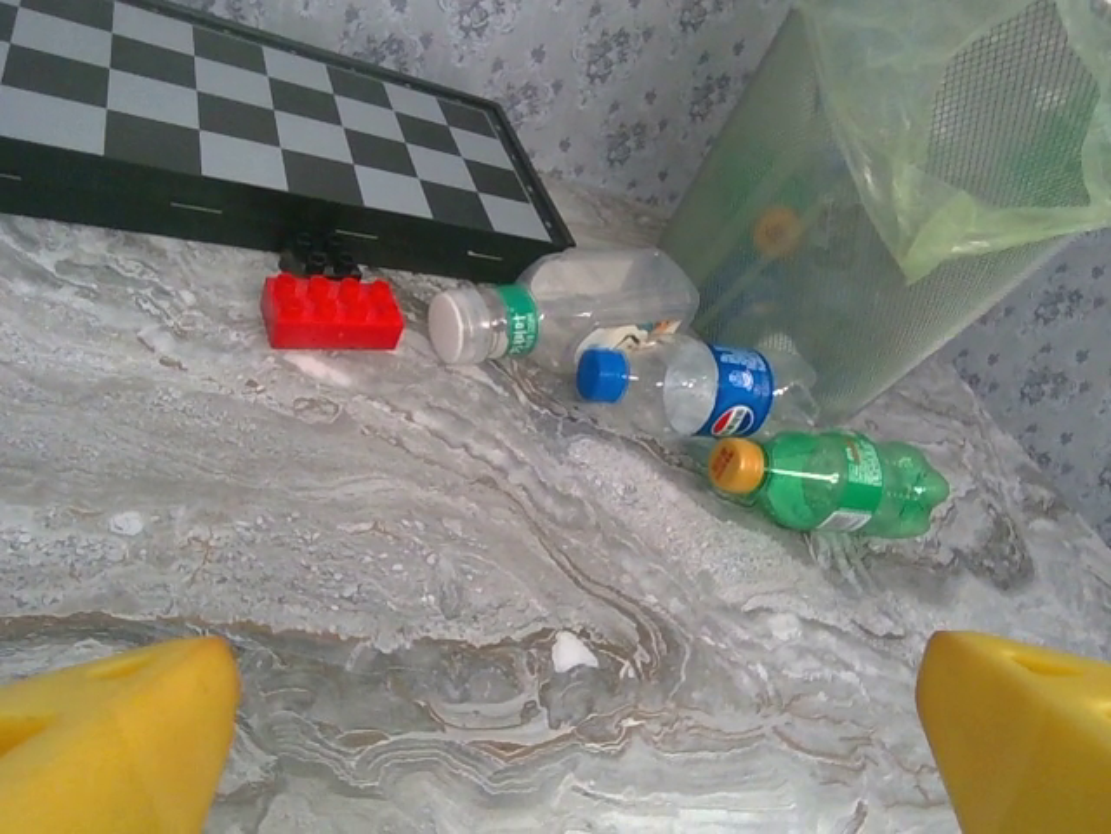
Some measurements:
(1) From the camera's view, which side of the green bottle at column 842, row 482 should I push, left or right, to slide it toward the red block at column 309, row 313?
Solution: right
(2) If you swept your eyes up from the bottom edge of the picture, which of the white-capped bottle at column 580, row 299 or the green bottle at column 842, row 482 would you come to first?
Solution: the green bottle
(3) Cutting the photo along a vertical line between the white-capped bottle at column 580, row 299 and the green bottle at column 842, row 482, which half, left or right, would the white-capped bottle at column 580, row 299 end up in?
Solution: left
(4) If the aim is to nudge the white-capped bottle at column 580, row 299 so it ends up nearer the red block at column 309, row 313, should the gripper contact the white-capped bottle at column 580, row 299 on its right or left side from the camera's perspective?
Solution: right
(5) Picture a shutter sliding down over the image from the top. Which gets covered first: the white cap at column 457, row 311 or the green bottle at column 842, row 482?
Solution: the white cap
